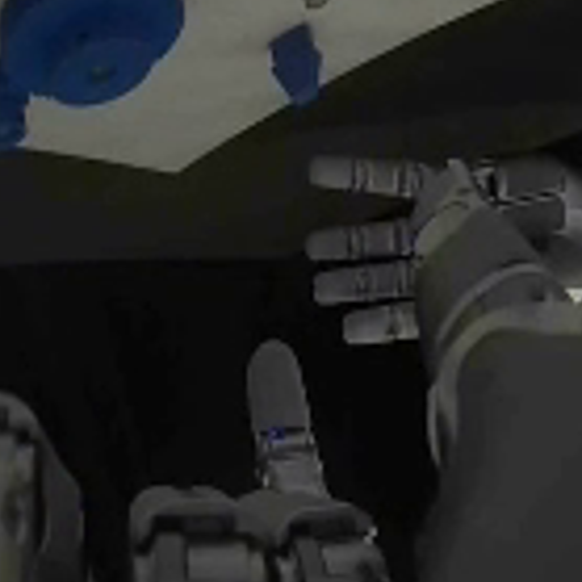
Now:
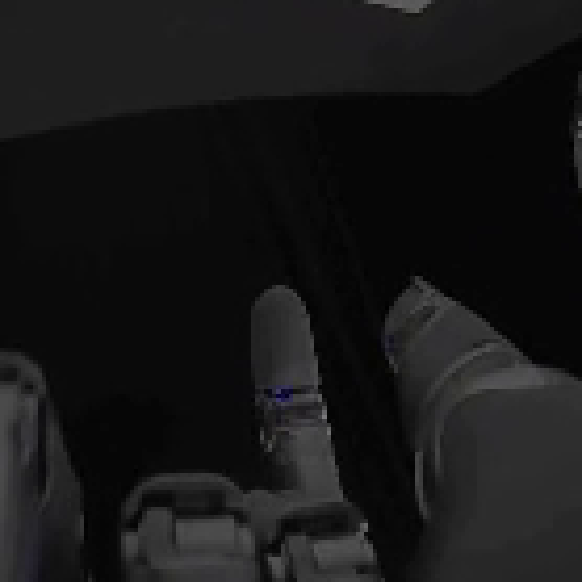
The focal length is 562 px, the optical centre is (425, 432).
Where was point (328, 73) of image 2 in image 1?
[62, 241]
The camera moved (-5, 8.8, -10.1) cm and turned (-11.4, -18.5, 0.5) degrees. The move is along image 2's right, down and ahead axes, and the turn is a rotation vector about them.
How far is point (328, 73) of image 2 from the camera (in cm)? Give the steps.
Match in image 1: (62, 241)
Lens distortion: too large to triangulate
Depth by eye ≈ 46.7 cm
